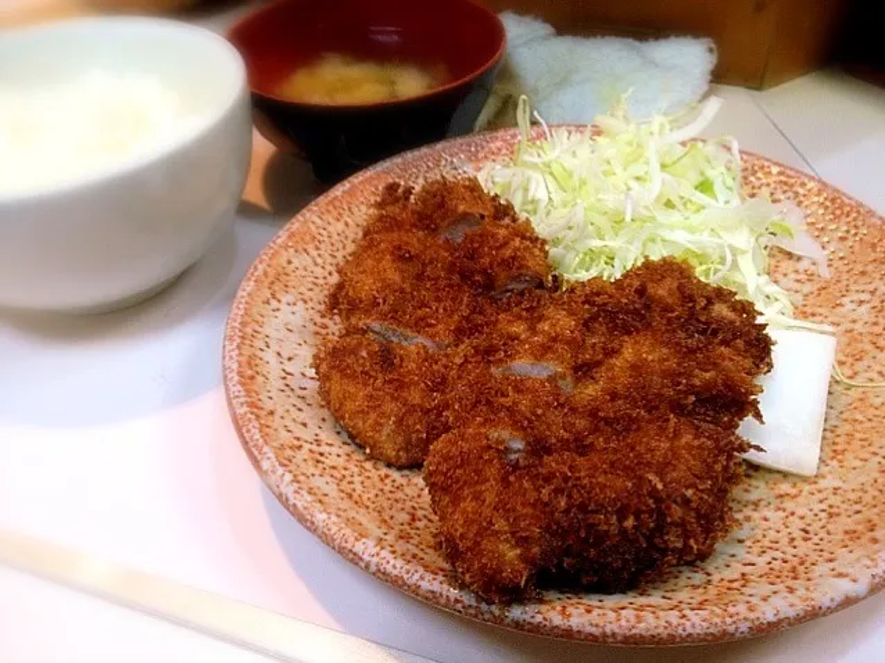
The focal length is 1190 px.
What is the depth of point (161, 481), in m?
0.387
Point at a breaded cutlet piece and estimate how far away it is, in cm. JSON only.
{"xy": [599, 434], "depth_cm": 35.9}
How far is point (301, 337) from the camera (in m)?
0.413
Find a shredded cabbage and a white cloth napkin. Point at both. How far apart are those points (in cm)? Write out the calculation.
Shredded cabbage: at (654, 203), depth: about 46.3 cm
White cloth napkin: at (595, 75), depth: about 55.2 cm
Difference across the image: about 6.9 cm
Depth difference = 55.2 - 46.3 = 8.9 cm
Straight-line distance = sqrt(difference across the image^2 + depth difference^2) = sqrt(6.9^2 + 8.9^2) = 11.3 cm
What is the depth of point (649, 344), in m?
0.381
